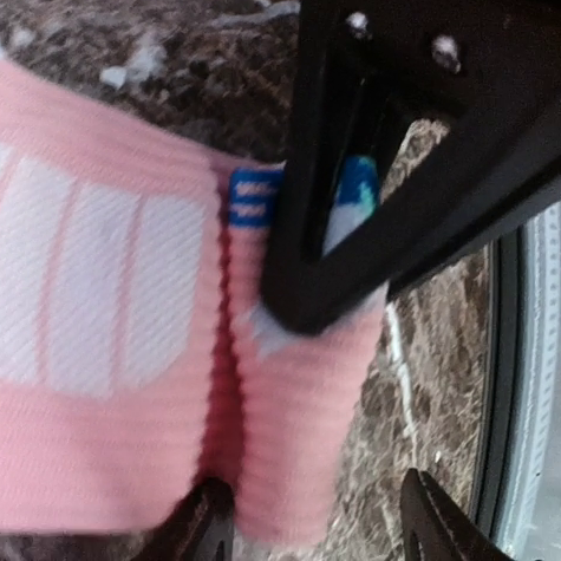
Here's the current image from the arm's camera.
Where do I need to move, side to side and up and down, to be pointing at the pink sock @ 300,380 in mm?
left: 4, then up: 36
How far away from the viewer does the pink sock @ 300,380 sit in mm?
79
